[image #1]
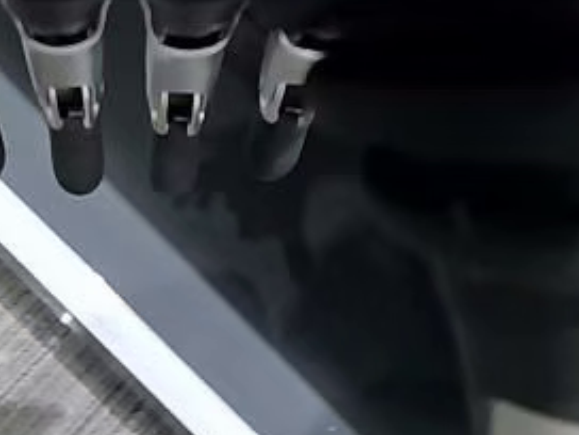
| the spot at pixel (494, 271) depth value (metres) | 0.067 |
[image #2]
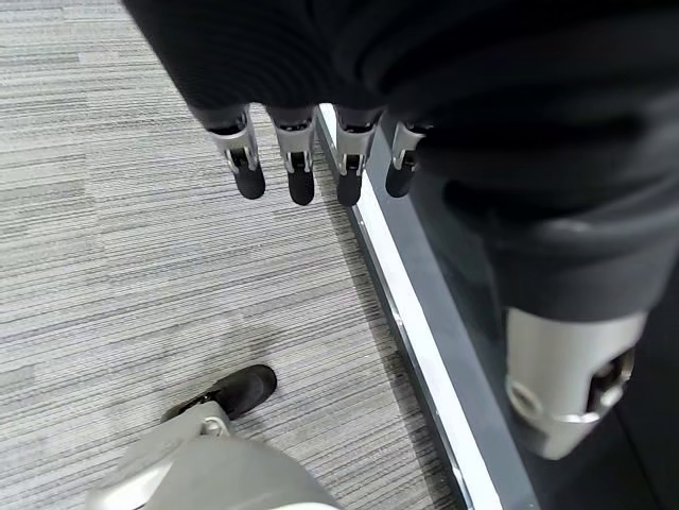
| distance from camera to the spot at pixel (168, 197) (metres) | 0.641 |
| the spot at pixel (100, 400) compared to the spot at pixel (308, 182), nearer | spot at pixel (308, 182) |
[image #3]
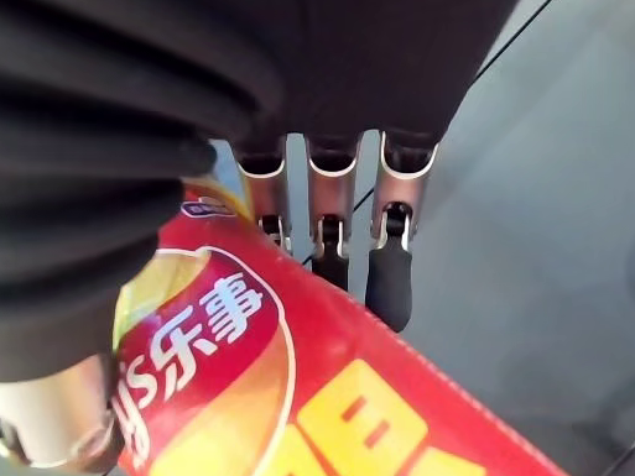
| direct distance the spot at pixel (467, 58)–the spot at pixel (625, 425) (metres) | 0.247 |
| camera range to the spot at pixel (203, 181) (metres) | 0.112 |
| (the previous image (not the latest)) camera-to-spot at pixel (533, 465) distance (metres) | 0.519 |
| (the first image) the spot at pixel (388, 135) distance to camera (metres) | 0.067 |
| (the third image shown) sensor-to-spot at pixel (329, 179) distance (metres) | 0.117 |
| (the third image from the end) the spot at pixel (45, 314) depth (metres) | 0.620 |
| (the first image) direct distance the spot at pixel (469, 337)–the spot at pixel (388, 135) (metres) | 0.027 |
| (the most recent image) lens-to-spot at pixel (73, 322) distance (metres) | 0.062 |
